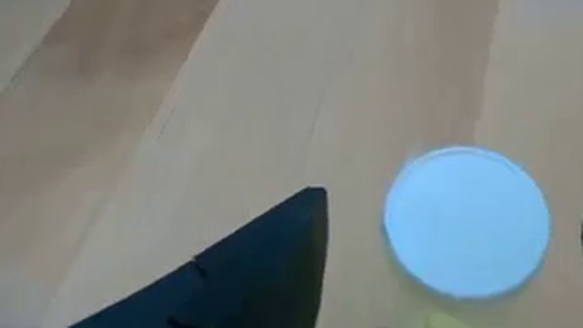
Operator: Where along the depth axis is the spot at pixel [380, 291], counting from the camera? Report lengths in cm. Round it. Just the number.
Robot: 15
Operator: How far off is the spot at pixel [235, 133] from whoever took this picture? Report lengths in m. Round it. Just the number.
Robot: 0.18
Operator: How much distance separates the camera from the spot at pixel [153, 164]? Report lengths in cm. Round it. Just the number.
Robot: 18
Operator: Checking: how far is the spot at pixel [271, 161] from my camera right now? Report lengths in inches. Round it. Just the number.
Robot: 7
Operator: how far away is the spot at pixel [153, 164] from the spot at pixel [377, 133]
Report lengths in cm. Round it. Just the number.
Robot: 6
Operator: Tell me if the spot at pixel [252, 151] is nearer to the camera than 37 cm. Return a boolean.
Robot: True
